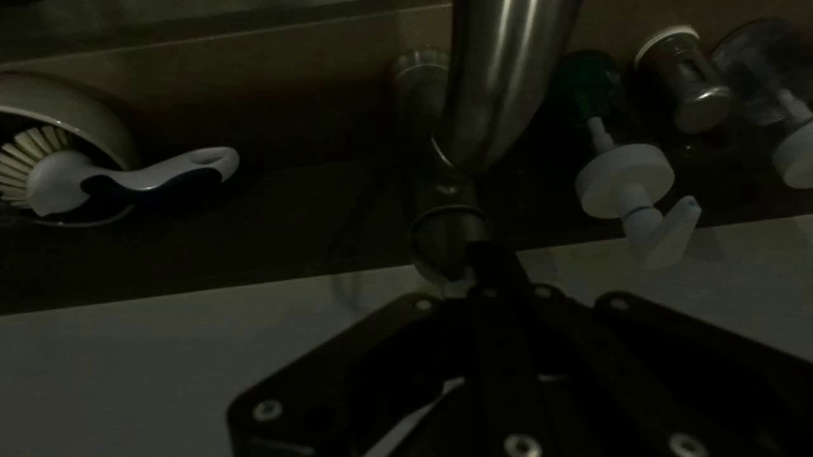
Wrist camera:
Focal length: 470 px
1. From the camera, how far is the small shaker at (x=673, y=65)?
32.7cm
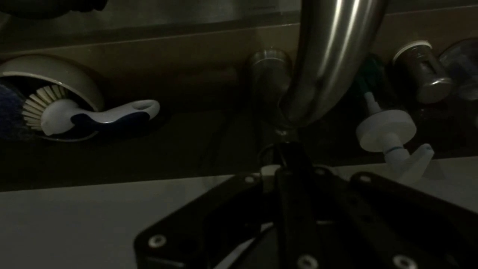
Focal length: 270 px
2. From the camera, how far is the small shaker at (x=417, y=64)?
32.7cm
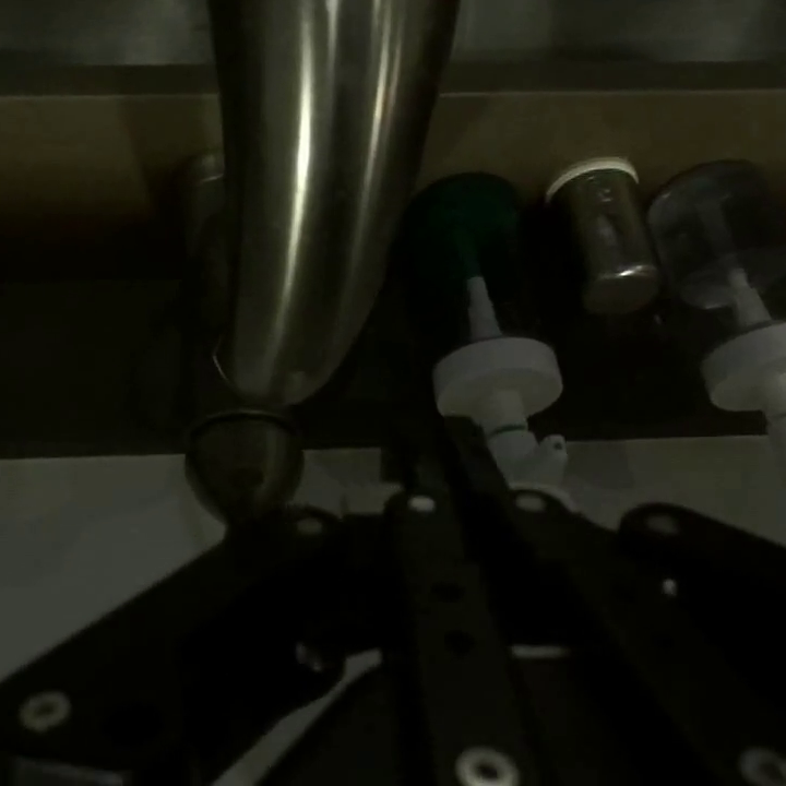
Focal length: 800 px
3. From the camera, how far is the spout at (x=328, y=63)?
14.5cm
